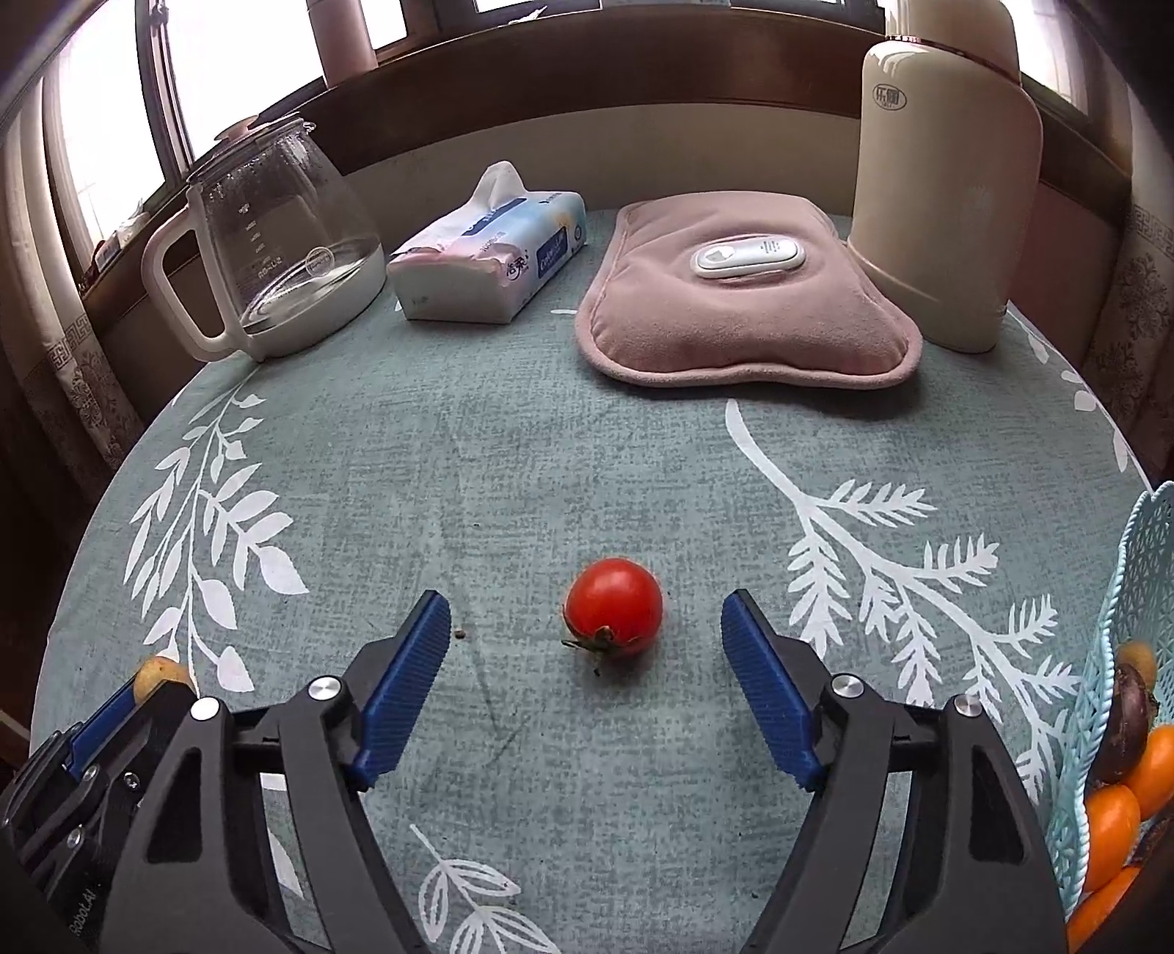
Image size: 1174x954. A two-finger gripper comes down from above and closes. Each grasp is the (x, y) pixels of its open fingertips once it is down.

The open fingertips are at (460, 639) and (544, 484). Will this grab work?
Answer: No

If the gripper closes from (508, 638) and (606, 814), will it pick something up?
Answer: No

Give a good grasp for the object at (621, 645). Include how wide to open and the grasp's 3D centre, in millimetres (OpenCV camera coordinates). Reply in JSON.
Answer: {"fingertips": [[528, 638], [697, 597]], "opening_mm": 52, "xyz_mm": [9, 41, 128]}

